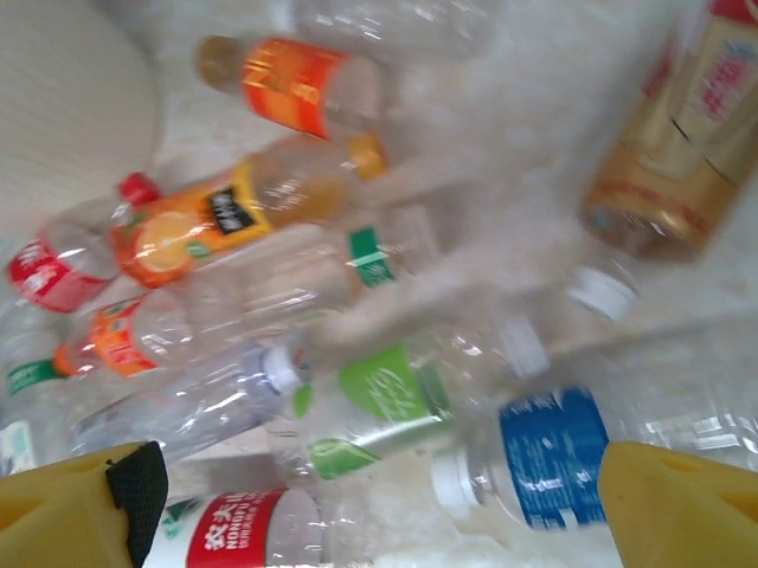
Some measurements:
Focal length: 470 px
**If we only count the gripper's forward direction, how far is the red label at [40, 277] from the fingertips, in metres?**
0.251

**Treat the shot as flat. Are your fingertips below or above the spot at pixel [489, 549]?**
Above

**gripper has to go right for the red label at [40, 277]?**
No

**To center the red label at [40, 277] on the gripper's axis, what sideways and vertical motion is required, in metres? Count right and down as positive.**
(-0.256, 0.072)

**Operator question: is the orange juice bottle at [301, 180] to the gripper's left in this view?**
Yes

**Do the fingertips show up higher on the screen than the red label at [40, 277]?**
No

